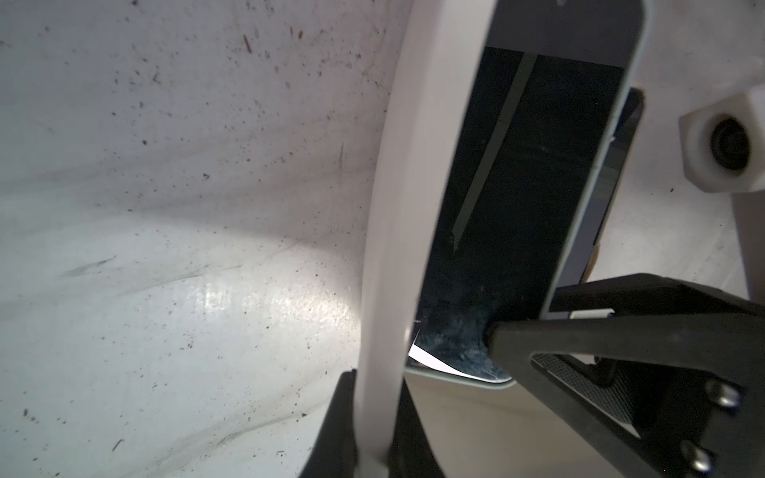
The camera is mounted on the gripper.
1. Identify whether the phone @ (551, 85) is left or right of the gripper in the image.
right
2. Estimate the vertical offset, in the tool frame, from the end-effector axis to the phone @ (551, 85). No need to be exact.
4 in up
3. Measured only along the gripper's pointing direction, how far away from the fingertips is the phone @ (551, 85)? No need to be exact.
~2 in
